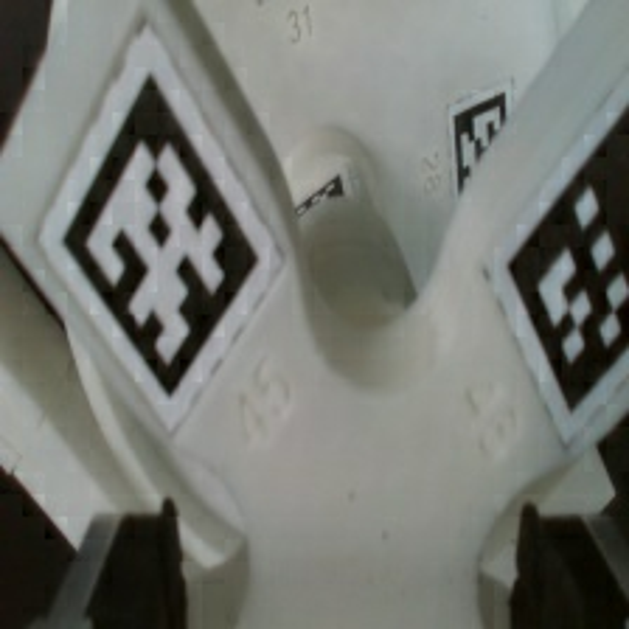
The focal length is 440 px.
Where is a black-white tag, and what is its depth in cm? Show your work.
Pixel: (153, 231)
Endpoints: (66, 282), (239, 183)
Size in pixels = √((239 − 66)² + (282 − 183)²) = 199 px
Physical size ≈ 2.7 cm
Distance = focal length × physical size / size in pixels = 440 × 2.7 / 199 = 6.0 cm
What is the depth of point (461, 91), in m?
0.169
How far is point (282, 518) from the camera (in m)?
0.074
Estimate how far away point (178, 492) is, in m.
0.193
